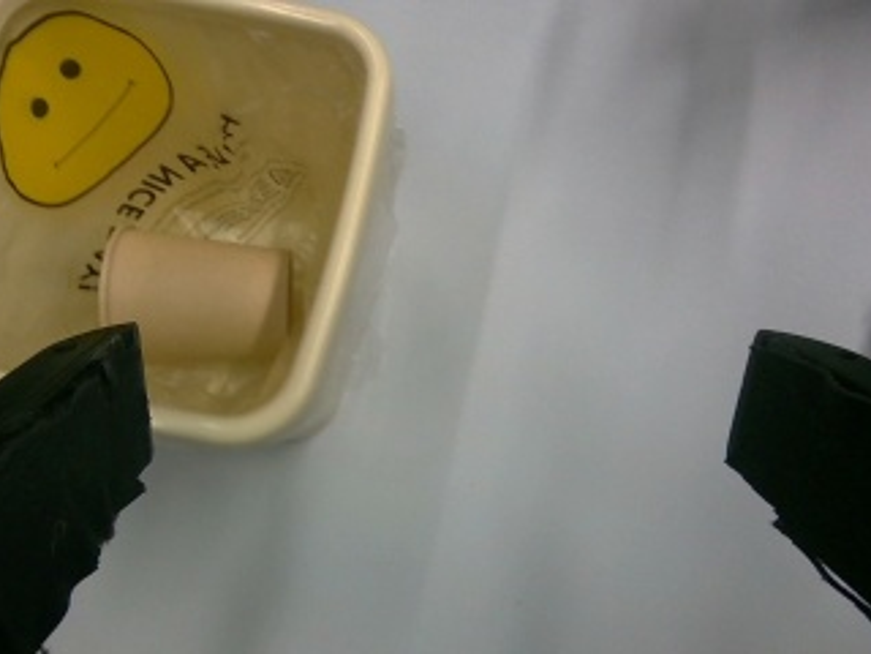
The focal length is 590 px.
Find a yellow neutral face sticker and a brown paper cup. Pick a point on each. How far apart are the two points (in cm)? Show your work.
Yellow neutral face sticker: at (85, 88), depth ≈ 25.3 cm
Brown paper cup: at (194, 287), depth ≈ 26.8 cm
Difference in the image plane ≈ 9.6 cm
Depth difference = 26.8 − 25.3 = 1.5 cm
Total distance = √(difference in the image plane² + depth difference²) = √(9.6² + 1.5²) = 9.7 cm
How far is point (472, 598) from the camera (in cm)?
29.9
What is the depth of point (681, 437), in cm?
31.8
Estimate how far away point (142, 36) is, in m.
0.237
